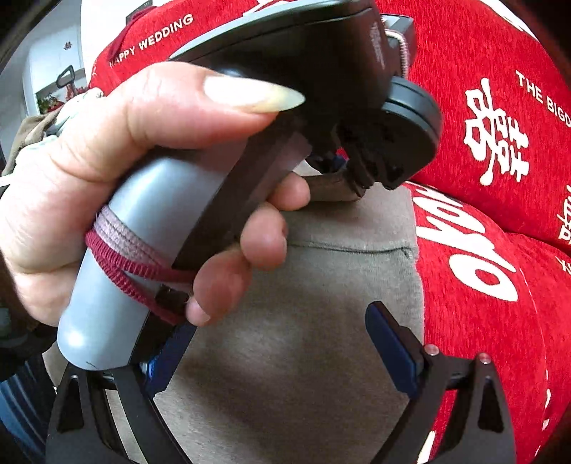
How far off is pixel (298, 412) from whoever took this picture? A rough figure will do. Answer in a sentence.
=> Seen from the camera, pixel (298, 412) lies at a depth of 10 cm.
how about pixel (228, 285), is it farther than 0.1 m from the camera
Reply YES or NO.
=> NO
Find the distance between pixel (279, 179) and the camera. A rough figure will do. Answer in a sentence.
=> The camera sees pixel (279, 179) at a depth of 7 cm.
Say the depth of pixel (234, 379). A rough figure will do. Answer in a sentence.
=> Pixel (234, 379) has a depth from the camera of 11 cm.
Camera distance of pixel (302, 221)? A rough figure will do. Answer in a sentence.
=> Pixel (302, 221) appears at a camera distance of 21 cm.
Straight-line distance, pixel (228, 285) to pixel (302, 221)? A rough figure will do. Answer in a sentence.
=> The 3D distance between pixel (228, 285) and pixel (302, 221) comes to 16 cm.
